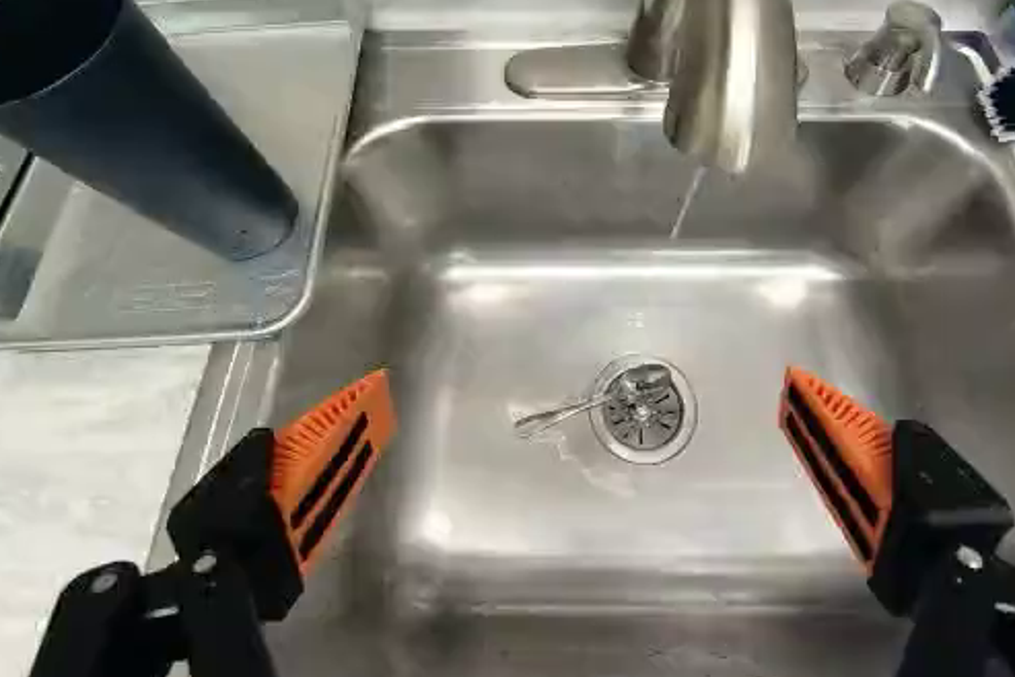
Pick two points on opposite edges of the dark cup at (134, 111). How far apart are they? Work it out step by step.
Real size ≈ 8.2 cm
Edge pixels: (91, 185), (171, 50)
Apparent size = √((171 - 91)² + (185 - 50)²) = 157 px
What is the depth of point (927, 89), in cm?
42.4
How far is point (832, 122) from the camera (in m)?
0.420
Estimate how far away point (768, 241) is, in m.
0.554
